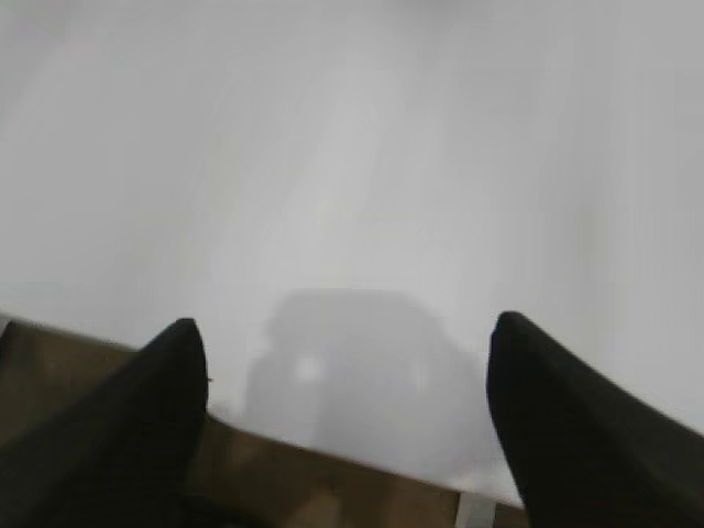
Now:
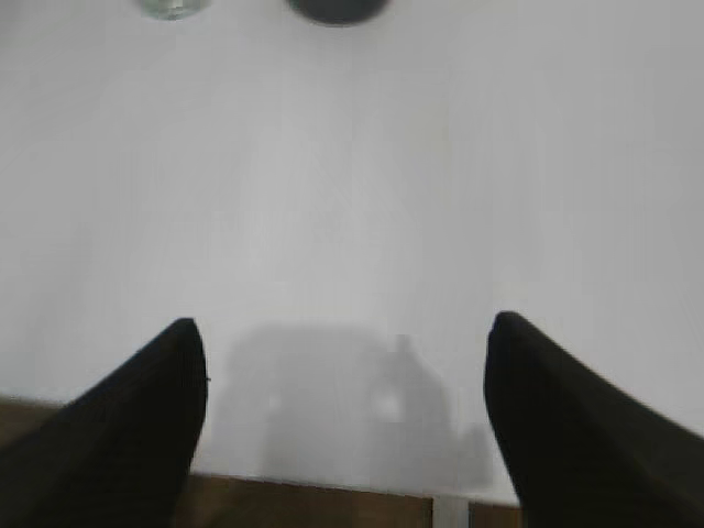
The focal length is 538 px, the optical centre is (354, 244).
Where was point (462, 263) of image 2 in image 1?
[517, 246]
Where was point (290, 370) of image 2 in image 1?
[330, 339]
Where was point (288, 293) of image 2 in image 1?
[334, 261]
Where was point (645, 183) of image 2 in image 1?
out of view
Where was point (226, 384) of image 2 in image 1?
[265, 347]
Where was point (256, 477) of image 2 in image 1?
[290, 442]
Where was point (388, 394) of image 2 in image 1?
[428, 374]
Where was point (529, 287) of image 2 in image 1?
[586, 278]
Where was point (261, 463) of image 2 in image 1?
[295, 429]
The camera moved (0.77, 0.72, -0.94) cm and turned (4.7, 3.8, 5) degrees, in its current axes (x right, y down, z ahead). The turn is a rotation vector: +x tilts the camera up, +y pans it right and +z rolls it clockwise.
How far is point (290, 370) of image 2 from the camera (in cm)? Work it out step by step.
Same point in image 1: (330, 339)
Lens distortion: small
With the camera's turn undone = (330, 339) rotated by (-4.7, -3.8, -5) degrees = (304, 389)
Shift in y = 389 - 370 = 19 px
Pixels from centre = 389 - 244 = 145 px
Depth = (focal length * move down - pixels from centre * move ahead) / shift = (538 * 0.72 - 145 * (-0.94)) / 19 = (387.36 - (-136.3)) / 19 = 523.66 / 19 = 27.6 cm
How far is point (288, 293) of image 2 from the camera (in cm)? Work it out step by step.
Same point in image 1: (334, 261)
Lens distortion: small
With the camera's turn undone = (334, 261) rotated by (-4.7, -3.8, -5) degrees = (301, 309)
Shift in y = 309 - 293 = 16 px
Pixels from centre = 309 - 244 = 65 px
Depth = (focal length * move down - pixels from centre * move ahead) / shift = (538 * 0.72 - 65 * (-0.94)) / 16 = (387.36 - (-61.1)) / 16 = 448.46 / 16 = 28.0 cm
